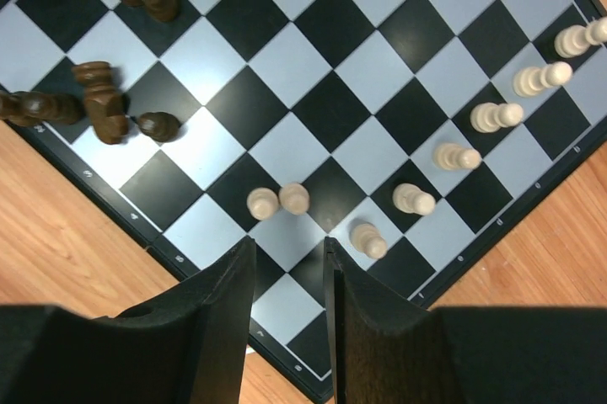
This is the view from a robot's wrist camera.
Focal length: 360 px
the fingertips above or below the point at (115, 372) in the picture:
Above.
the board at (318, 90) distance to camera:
19 centimetres.
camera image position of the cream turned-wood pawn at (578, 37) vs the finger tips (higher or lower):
Higher.
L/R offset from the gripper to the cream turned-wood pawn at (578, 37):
Right by 15 centimetres.
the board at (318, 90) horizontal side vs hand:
Right.
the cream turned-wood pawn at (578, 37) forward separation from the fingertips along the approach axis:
11 centimetres.
